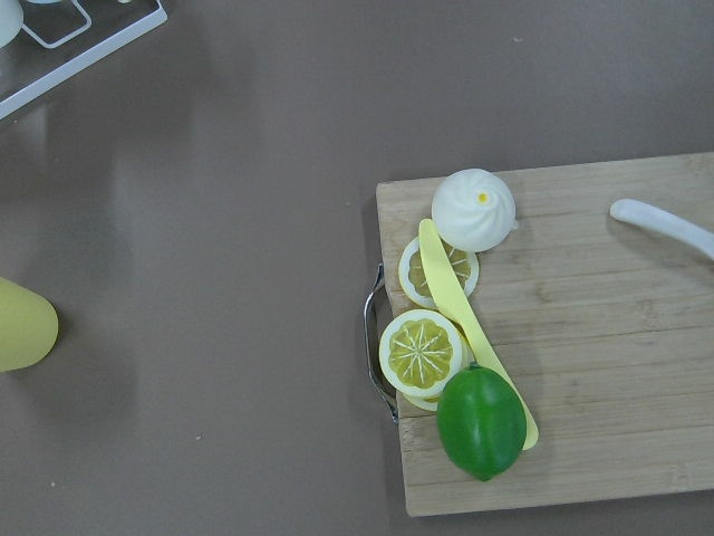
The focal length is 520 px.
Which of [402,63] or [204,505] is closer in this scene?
[204,505]

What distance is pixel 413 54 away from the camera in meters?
0.441

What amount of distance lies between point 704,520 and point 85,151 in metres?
0.548

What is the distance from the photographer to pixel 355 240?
409 millimetres

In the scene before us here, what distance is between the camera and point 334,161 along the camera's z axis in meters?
0.423

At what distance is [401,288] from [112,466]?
24.8 centimetres

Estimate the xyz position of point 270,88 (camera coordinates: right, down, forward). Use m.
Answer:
(-0.074, -0.154, 0.439)

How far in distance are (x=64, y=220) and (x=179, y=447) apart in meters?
0.205

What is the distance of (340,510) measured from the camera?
0.368 metres

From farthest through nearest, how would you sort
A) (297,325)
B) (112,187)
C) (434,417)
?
1. (112,187)
2. (297,325)
3. (434,417)

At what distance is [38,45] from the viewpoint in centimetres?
44.3

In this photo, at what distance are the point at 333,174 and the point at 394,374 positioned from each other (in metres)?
0.169

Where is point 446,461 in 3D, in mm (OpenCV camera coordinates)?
(62, 132, 360)

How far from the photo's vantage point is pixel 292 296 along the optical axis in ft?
1.317

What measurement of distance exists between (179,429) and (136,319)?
0.090m

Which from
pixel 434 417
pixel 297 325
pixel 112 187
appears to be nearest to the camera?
pixel 434 417

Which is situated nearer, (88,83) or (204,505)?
(204,505)

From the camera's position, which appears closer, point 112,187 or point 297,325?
point 297,325

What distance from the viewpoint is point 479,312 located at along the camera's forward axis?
0.380 metres

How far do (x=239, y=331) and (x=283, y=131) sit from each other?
168mm

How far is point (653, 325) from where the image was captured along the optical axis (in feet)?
1.231

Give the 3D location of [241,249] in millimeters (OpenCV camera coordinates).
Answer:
(-92, -17, 410)

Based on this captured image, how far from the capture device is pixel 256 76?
442 mm
